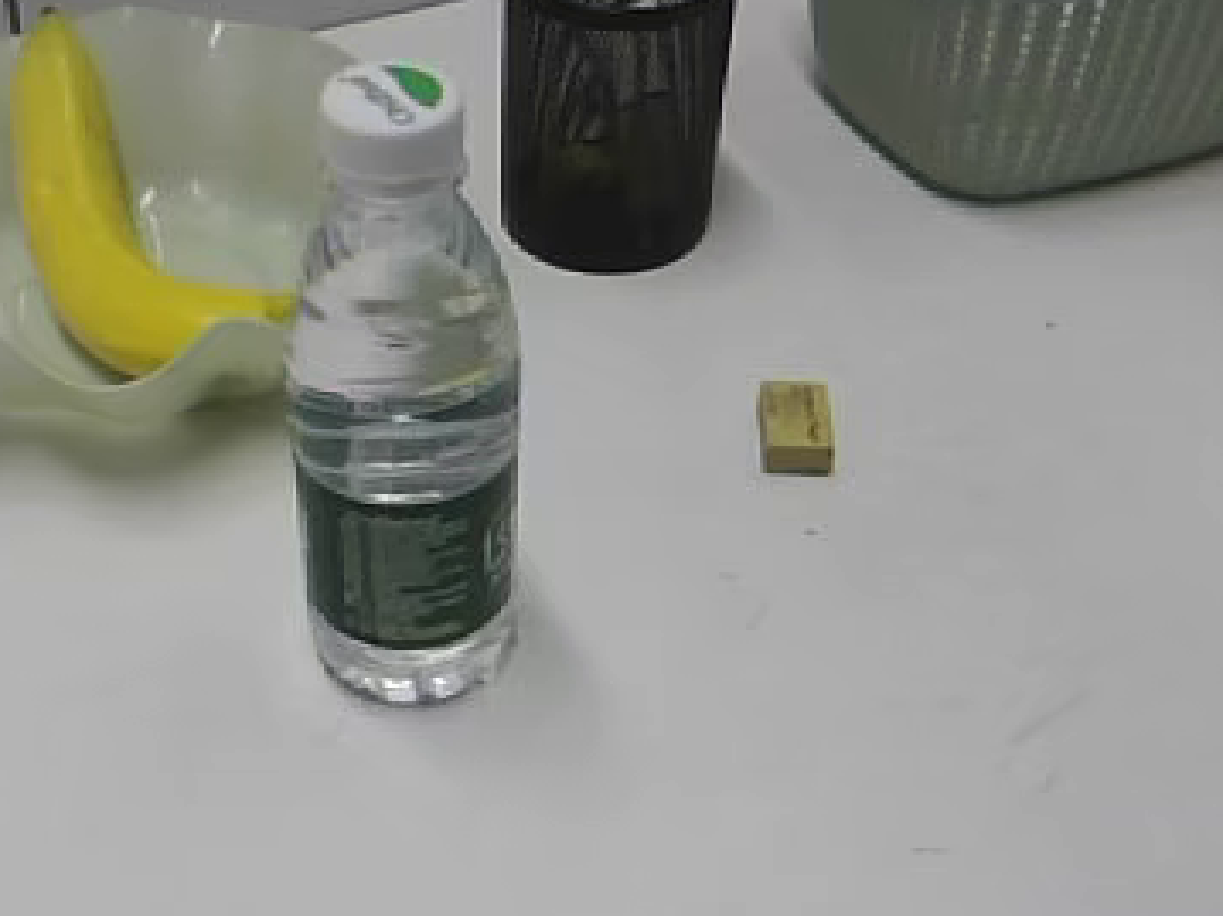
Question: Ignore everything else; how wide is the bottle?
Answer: ~0.05 m

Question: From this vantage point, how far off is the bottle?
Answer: ~0.38 m

